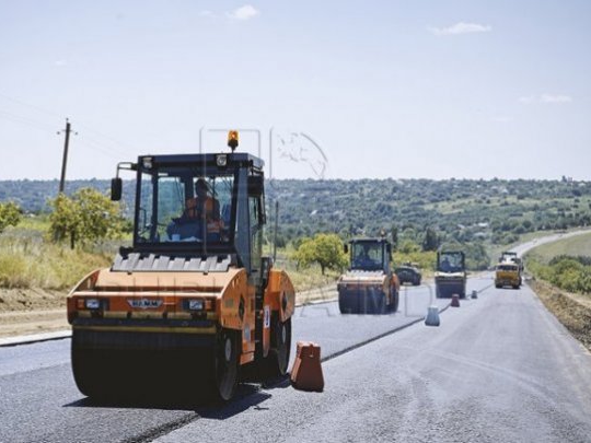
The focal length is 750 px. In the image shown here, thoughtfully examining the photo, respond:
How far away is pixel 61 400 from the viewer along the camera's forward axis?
897cm

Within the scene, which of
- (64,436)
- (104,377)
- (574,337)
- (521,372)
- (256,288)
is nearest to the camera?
(64,436)

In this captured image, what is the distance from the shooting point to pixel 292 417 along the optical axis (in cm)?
864

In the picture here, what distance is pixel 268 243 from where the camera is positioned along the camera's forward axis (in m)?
11.1

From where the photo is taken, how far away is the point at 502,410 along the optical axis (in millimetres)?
9830

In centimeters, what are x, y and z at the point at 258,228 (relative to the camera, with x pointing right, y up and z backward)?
(-52, -9, -1066)

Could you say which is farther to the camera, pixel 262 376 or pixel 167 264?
pixel 262 376

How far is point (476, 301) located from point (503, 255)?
103 ft

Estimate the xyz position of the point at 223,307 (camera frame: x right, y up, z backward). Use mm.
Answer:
(-807, -973, -8461)

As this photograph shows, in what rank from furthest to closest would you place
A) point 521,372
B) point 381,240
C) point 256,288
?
point 381,240
point 521,372
point 256,288

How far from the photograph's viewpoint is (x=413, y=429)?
327 inches

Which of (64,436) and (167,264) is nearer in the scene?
(64,436)

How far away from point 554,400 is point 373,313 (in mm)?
17617

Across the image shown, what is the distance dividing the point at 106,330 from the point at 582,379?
354 inches

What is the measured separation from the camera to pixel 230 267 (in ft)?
30.7

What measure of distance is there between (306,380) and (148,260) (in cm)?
289

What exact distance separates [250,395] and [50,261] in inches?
833

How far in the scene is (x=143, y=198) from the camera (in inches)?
403

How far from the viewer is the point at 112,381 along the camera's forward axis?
29.1 ft

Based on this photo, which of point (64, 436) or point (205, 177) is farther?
point (205, 177)

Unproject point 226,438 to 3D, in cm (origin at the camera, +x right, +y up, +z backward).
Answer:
(-68, -212, -735)

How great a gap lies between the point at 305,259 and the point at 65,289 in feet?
132

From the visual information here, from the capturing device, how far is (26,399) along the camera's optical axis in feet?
29.6
